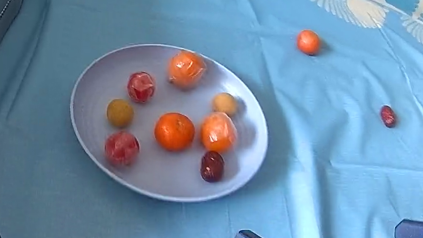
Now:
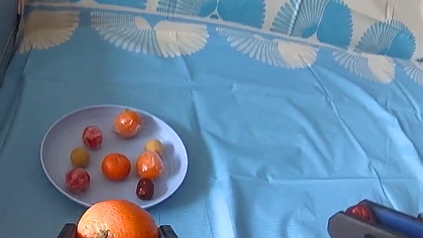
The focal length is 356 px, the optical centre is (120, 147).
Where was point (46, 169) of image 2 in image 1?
[78, 129]
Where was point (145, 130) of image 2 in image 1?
[208, 80]
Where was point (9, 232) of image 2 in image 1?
[23, 224]
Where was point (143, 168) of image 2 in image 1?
[212, 137]
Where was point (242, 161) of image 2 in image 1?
[323, 136]
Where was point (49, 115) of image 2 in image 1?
[82, 52]
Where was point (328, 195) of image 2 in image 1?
[410, 190]
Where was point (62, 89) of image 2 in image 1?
[98, 20]
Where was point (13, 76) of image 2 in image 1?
[35, 1]
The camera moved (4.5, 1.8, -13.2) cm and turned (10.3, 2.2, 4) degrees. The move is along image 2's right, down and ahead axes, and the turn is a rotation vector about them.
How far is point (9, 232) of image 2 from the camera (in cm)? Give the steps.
Same point in image 1: (23, 224)
Lens distortion: too large to triangulate
Depth by eye ≈ 38.7 cm
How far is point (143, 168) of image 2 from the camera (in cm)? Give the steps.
Same point in image 1: (212, 137)
Lens distortion: small
Without the rotation = (212, 137) rotated by (-10.3, -2.2, -4) degrees = (200, 195)
Parallax in x = 200 - 143 = 57 px
Pixels from centre = 200 - 120 = 80 px
Depth = (focal length · move right - pixels from centre · move ahead) / parallax = (356 · 4.5 - 80 · (-13.2)) / 57 = (1602 - (-1056)) / 57 = 2658 / 57 = 46.6 cm
